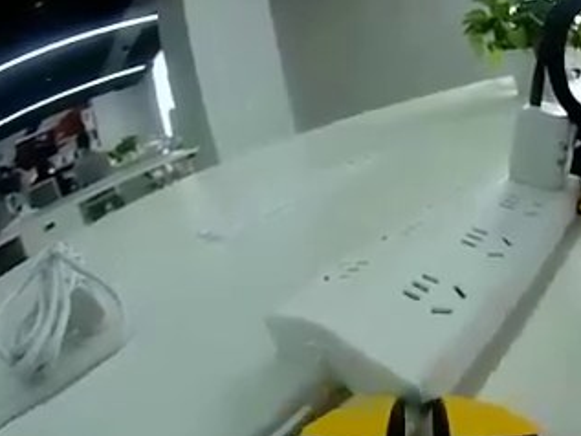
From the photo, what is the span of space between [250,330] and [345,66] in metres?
3.61

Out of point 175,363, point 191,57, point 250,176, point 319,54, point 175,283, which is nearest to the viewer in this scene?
point 175,363

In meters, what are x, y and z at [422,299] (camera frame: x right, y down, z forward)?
(0.047, 0.030, 0.134)

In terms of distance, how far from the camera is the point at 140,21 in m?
4.38

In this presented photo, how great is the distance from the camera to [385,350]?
11.7 centimetres

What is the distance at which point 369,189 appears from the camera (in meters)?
0.42

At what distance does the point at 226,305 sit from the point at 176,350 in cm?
5.3

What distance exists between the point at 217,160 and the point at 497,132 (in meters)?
2.58

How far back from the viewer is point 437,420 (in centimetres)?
8.7

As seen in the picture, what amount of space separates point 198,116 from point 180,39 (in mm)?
651

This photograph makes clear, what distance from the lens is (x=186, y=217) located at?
0.58 metres

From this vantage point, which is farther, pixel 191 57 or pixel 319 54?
pixel 319 54

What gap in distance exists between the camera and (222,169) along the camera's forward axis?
92.7cm

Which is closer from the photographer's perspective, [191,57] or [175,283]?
[175,283]

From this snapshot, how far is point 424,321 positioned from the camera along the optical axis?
0.12 metres

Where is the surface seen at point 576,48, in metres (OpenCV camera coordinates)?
(0.738, -0.476, 0.756)

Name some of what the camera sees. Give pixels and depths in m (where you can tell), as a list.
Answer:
- coiled white cable (43, 317)
- potted plant (510, 24): 0.817 m

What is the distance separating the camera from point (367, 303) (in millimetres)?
139
